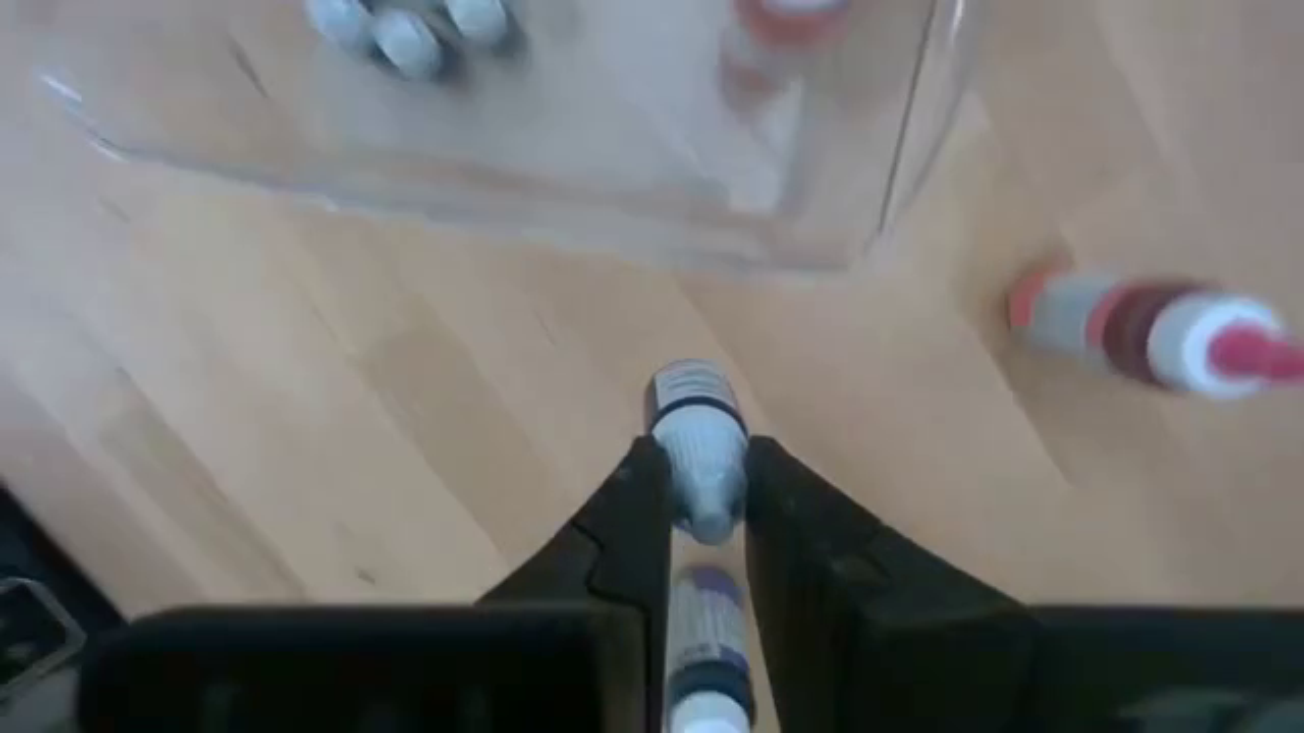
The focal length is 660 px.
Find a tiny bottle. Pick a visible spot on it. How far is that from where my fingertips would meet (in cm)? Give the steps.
Where the fingertips would meet: pixel (716, 481), depth ≈ 10.9 cm
Tiny bottle: pixel (1188, 336), depth ≈ 18.1 cm
Ahead = object depth - fingertip depth = 18.1 - 10.9 = 7.2 cm
Right of the fingertips ≈ 13.8 cm
Down from the fingertips ≈ -2.7 cm
Distance = √(ahead² + right² + down²) = √(7.2² + 13.8² + (-2.7)²) = 15.8 cm
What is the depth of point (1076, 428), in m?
0.278
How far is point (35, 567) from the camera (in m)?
0.315
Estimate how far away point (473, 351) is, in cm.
29.0
